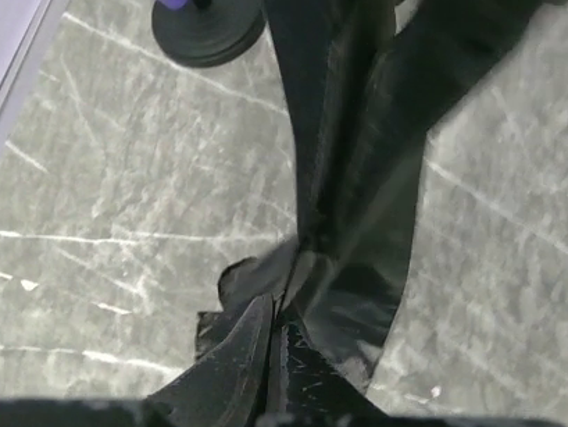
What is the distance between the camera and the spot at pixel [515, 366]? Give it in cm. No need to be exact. ~37 centimetres
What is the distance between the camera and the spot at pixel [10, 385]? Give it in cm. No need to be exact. ~46 centimetres
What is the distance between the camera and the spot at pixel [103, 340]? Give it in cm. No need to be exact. ~45 centimetres
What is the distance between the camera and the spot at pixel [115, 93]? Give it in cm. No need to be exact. ~54 centimetres
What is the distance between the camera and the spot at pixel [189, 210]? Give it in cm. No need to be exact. ~47 centimetres
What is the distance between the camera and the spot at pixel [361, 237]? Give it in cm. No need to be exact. ~14 centimetres
